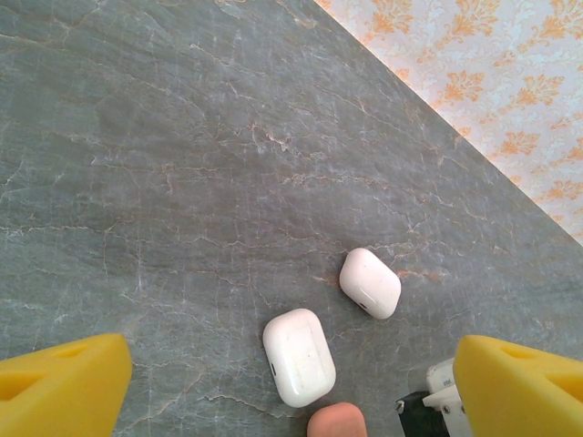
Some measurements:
(1) What's the depth to pixel (355, 365) (inches)?
Solution: Approx. 11.1 inches
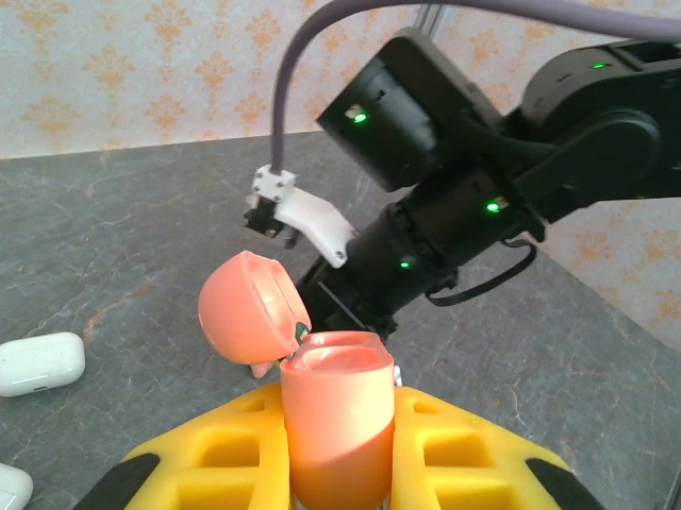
(2) What's the depth to pixel (303, 203) (inches)?
Solution: Approx. 10.8 inches
